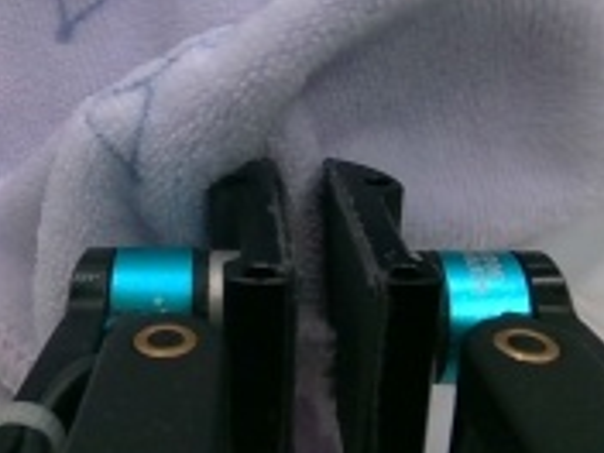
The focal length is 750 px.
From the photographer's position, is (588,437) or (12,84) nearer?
(588,437)

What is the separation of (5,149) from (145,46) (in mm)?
27

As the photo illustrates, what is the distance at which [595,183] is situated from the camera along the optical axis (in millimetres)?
118

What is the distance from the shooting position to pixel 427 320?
8.0cm

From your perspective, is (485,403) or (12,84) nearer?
(485,403)

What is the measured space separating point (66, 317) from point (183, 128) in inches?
1.13

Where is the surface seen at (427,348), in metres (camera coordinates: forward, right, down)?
(0.080, 0.013, 0.013)

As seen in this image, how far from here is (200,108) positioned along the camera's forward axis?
93 mm

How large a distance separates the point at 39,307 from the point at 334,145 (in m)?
0.046

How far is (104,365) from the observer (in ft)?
0.217

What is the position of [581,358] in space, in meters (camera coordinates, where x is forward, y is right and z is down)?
(0.072, 0.025, 0.012)

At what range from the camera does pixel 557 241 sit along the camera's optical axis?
11.7 cm

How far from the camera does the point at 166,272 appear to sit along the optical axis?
82mm

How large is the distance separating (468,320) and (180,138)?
0.134ft

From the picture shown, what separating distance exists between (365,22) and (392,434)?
0.163ft

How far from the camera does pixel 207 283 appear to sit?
0.081 meters

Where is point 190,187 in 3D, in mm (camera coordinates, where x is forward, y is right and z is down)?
(96, -15, -5)

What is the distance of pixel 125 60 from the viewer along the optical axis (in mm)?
112

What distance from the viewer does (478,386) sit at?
0.233 feet

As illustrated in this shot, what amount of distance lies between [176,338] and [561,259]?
0.069 meters
